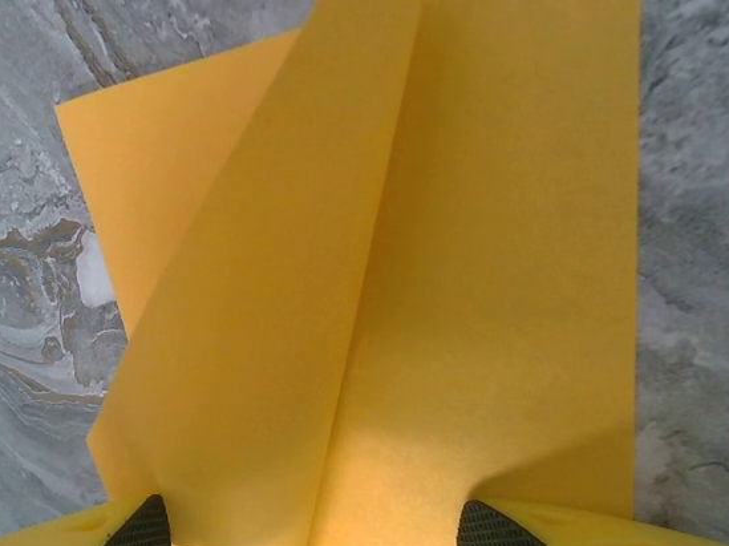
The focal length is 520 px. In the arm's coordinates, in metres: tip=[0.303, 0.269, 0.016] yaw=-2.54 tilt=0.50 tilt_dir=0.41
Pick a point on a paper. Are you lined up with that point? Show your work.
Paper: pixel (385, 331)
Going straight down, the gripper lands at: (343, 488)
Gap right in the image ≈ 0.009 m
Gap up in the image ≈ 0.034 m
Image right, in the arm's axes = (cos(yaw), sin(yaw)) = (cos(-2.54), sin(-2.54)) = (-0.824, -0.566)
Image up, in the arm's axes = (-sin(yaw), cos(yaw)) = (0.566, -0.824)
Move = gap right × image right + gap up × image up = 0.009 × (-0.824, -0.566) + 0.034 × (0.566, -0.824) = (0.012, -0.033) m
New position = tip + move = (0.303, 0.269) + (0.012, -0.033) = (0.315, 0.236) m
Distance to move = √(0.012² + (-0.033)²) = 0.035 m
Lined up (within 0.02 m)? 0.035 ≥ 0.02, so no
